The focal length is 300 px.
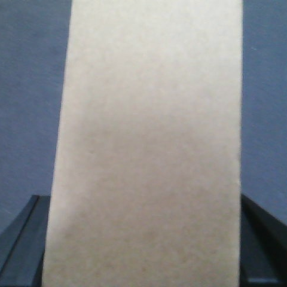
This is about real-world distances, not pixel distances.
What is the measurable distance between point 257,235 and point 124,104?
0.177ft

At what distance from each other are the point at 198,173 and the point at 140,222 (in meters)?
0.019

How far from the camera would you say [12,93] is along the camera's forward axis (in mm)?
348

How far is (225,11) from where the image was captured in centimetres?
8.0

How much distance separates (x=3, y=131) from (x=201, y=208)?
31.2cm

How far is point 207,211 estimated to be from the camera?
0.252 ft

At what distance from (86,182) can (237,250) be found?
1.63 inches

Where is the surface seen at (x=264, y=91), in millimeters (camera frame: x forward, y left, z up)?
(394, -159, 68)

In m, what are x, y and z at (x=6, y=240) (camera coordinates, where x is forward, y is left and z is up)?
(0.080, 0.037, -0.026)

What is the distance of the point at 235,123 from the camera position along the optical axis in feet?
0.260

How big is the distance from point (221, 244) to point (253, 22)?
42.5 cm

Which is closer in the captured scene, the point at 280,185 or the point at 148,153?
the point at 148,153

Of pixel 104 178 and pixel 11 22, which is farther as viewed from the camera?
pixel 11 22

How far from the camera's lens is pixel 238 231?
7.7cm

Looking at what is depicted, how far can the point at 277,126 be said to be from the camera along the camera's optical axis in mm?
382

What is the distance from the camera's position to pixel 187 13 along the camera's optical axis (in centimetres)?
8.0

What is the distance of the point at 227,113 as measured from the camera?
3.11 inches

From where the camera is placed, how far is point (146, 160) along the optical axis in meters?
0.077

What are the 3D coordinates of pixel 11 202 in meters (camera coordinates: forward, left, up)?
(0.312, 0.140, -0.062)

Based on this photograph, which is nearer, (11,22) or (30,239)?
(30,239)
